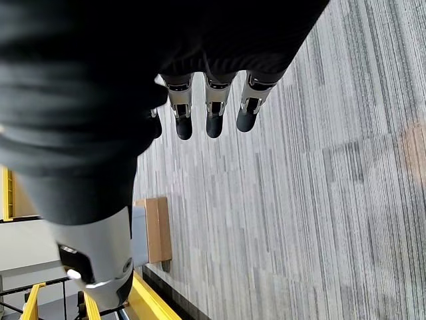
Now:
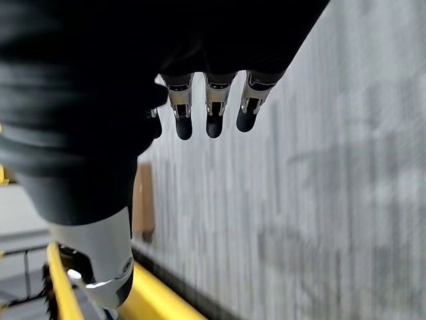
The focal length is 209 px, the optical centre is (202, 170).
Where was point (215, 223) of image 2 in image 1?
[220, 256]
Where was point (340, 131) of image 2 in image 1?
[309, 184]
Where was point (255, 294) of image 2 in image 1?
out of view
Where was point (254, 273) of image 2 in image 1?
[254, 304]
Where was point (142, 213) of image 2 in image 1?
[160, 244]
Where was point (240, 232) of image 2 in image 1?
[241, 265]
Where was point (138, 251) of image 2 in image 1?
[159, 279]
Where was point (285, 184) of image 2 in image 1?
[272, 225]
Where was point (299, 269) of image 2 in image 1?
[290, 302]
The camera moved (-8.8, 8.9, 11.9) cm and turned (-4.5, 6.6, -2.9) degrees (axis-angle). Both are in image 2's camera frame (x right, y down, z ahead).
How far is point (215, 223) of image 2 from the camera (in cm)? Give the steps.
Same point in image 1: (220, 256)
Lens distortion: small
Without the rotation = (220, 256) rotated by (4.5, -6.6, 2.9) degrees = (192, 237)
Shift in x = 192 - 215 = -23 px
Pixels from centre = 192 - 202 = -10 px
Depth = (focal length · move right - pixels from centre · move ahead) / shift = (209 · (-8.8) - (-10) · 11.9) / (-23) = (-1839.2 - (-119)) / (-23) = -1720.2 / (-23) = 74.8 cm
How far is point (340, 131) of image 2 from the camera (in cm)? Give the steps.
Same point in image 1: (309, 184)
Lens distortion: small
Without the rotation = (309, 184) rotated by (4.5, -6.6, 2.9) degrees = (280, 172)
Shift in x = 280 - 340 = -60 px
Pixels from centre = 280 - 202 = 78 px
Depth = (focal length · move right - pixels from centre · move ahead) / shift = (209 · (-8.8) - 78 · 11.9) / (-60) = (-1839.2 - 928.2) / (-60) = -2767.4 / (-60) = 46.1 cm
